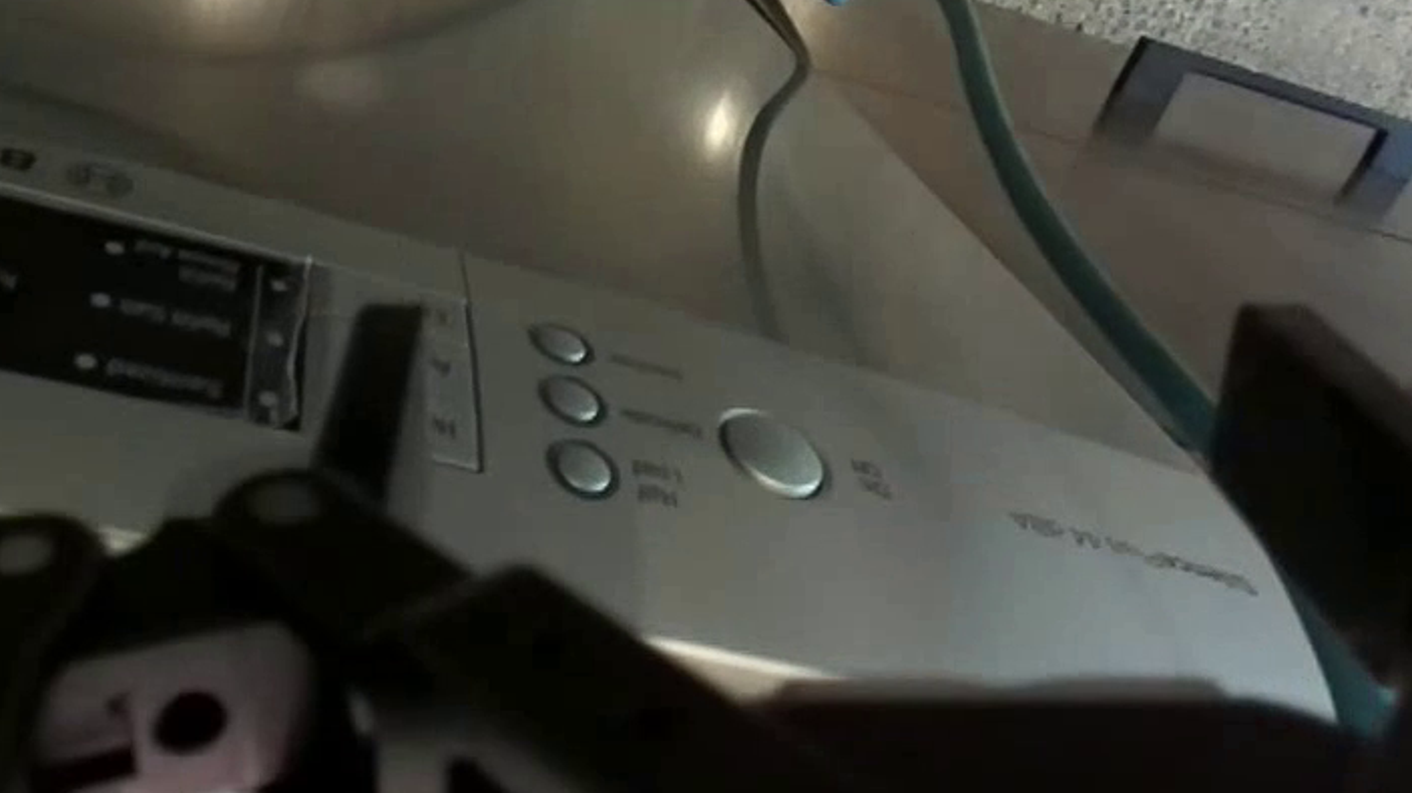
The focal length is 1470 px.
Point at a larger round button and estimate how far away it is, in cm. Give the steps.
Location: (772, 454)
Endpoints: (721, 419), (823, 487)
Size in the image = √((823 − 721)² + (487 − 419)²) = 123 px
Real size ≈ 2.2 cm
Depth = focal length × real size ÷ size in the image = 1470 × 2.2 ÷ 123 = 26.3 cm
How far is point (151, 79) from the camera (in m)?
0.369
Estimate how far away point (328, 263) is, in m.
0.268
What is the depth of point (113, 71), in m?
0.364
